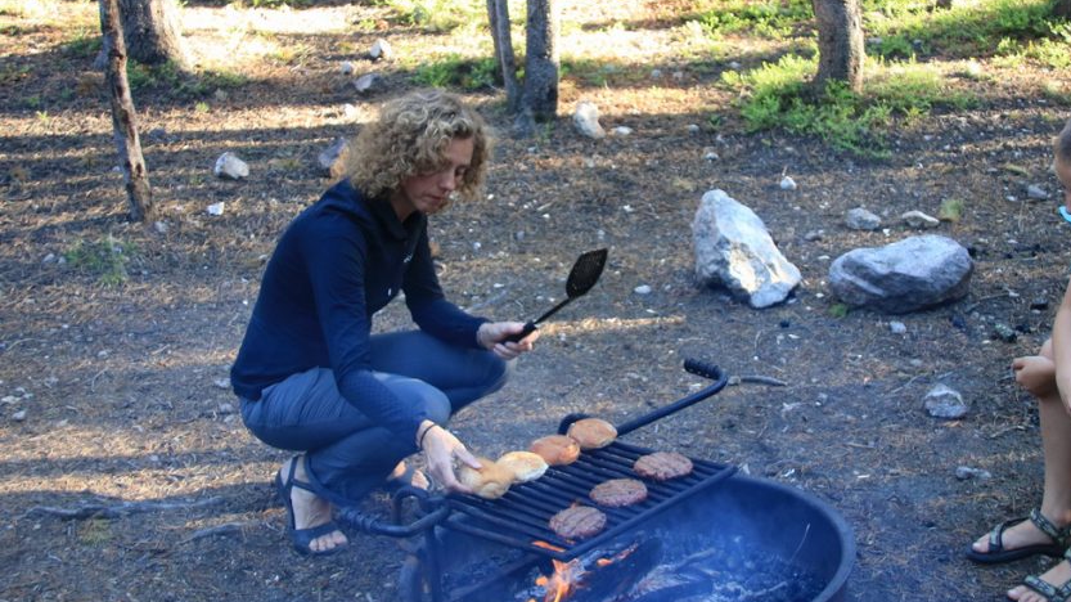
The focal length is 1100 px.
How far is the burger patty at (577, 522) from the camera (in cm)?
290.1
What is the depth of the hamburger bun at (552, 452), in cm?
333.4
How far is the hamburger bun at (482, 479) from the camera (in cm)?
305.1
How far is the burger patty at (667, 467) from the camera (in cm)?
322.1
